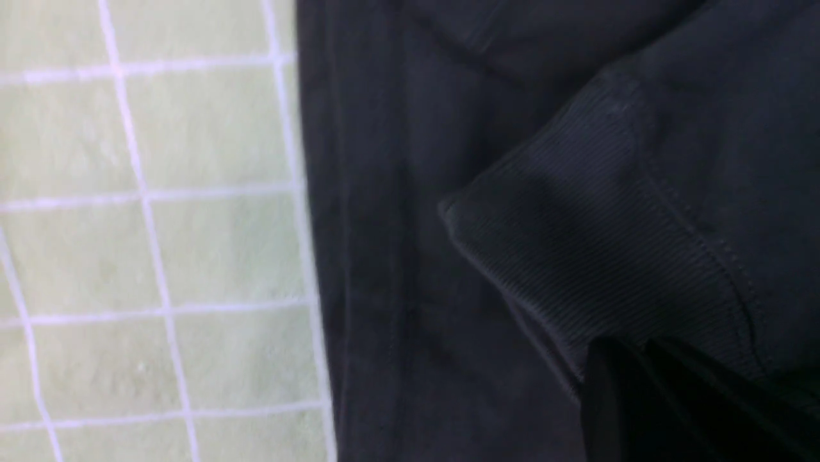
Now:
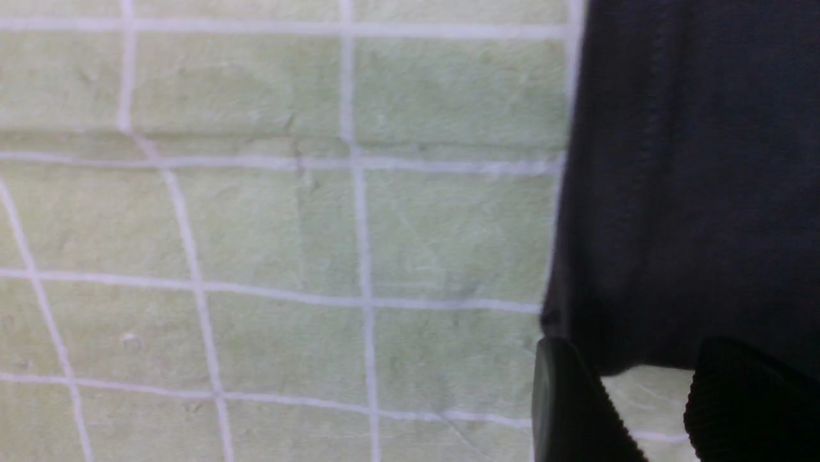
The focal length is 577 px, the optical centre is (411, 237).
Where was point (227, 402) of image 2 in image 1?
out of view
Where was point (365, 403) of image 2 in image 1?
out of view
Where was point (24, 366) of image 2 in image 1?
out of view
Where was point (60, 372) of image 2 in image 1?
out of view
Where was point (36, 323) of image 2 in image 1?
out of view
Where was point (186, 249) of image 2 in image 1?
out of view
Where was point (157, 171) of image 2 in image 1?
out of view
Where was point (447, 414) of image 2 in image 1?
out of view
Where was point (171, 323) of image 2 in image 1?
out of view
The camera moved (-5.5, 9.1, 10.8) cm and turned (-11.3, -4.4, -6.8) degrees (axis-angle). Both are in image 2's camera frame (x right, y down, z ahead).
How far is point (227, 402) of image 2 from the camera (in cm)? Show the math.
Same point in image 1: out of view, so can't triangulate
Depth by eye ≈ 17.9 cm
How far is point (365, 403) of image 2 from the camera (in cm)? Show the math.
Same point in image 1: out of view, so can't triangulate
Depth by eye ≈ 17.3 cm
